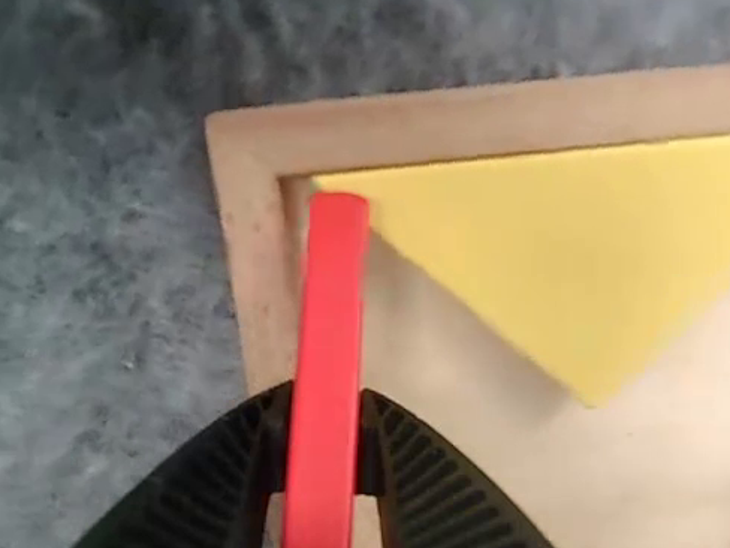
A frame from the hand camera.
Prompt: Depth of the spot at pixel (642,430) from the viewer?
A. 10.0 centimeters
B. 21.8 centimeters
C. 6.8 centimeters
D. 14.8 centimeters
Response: D

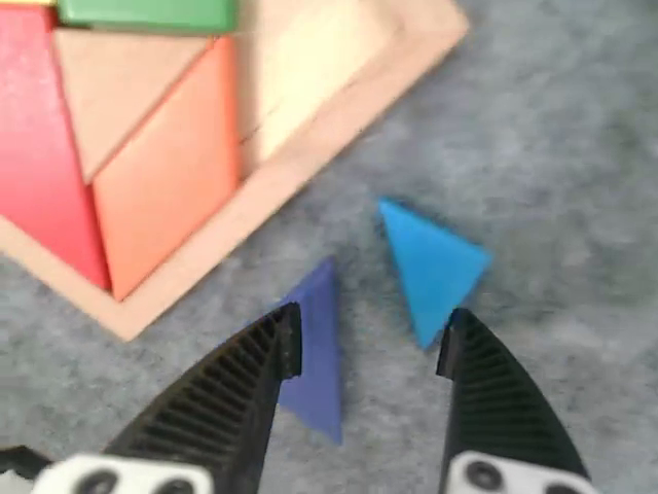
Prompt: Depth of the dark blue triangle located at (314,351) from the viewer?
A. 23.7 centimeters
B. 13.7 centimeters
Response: B

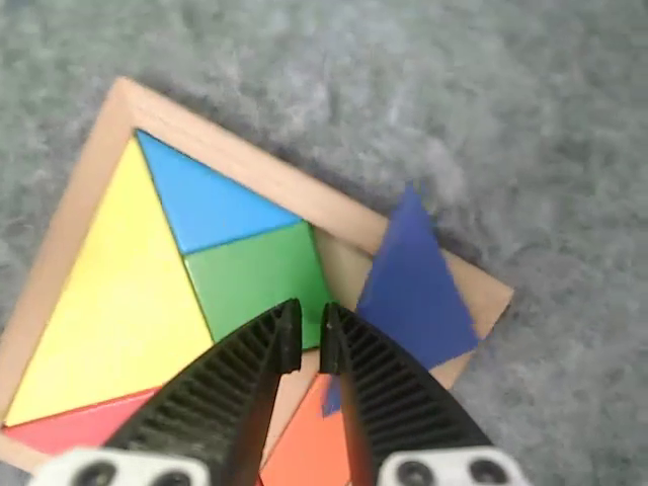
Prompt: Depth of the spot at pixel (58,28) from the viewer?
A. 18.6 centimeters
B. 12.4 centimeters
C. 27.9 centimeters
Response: B

